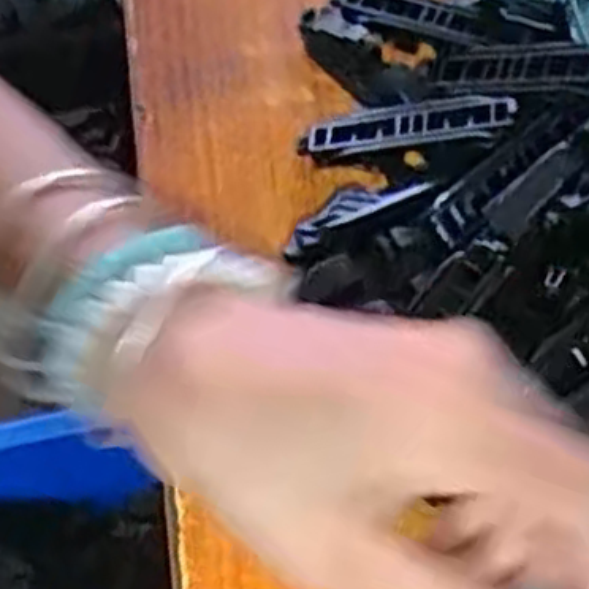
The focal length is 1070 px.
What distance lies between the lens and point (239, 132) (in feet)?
1.346

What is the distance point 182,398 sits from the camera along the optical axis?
0.815 feet

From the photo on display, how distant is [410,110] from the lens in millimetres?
384

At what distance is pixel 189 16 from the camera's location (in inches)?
17.15

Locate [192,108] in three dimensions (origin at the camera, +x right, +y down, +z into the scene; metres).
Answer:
(-0.039, -0.072, 0.416)

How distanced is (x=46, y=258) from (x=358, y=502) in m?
0.103

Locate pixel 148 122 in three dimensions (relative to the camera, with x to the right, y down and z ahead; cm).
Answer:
(-5.6, -6.6, 41.4)

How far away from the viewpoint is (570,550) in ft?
0.746

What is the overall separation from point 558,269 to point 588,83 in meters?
0.073

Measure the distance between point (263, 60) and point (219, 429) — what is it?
8.58 inches

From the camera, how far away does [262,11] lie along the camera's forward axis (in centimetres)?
43.5

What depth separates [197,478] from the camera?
0.250 metres

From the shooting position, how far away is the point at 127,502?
0.696m

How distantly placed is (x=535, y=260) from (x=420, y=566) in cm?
14.4

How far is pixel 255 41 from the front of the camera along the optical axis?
42.7cm

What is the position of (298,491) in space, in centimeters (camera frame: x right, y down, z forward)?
(0.1, 4.3, 23.7)
